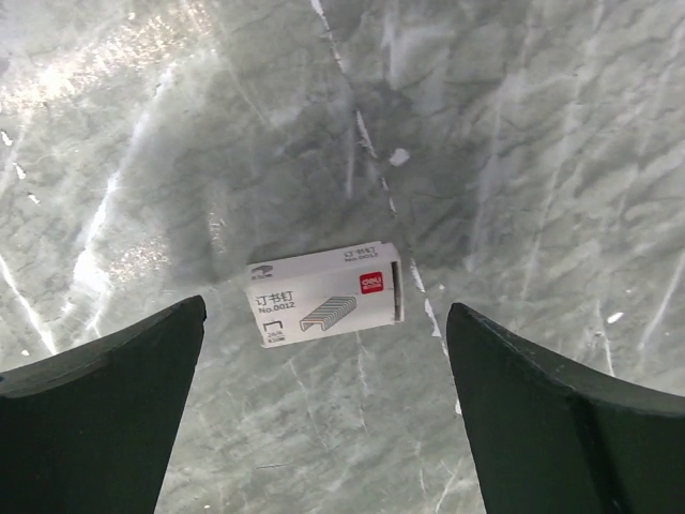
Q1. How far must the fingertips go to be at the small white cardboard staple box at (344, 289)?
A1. 0.011 metres

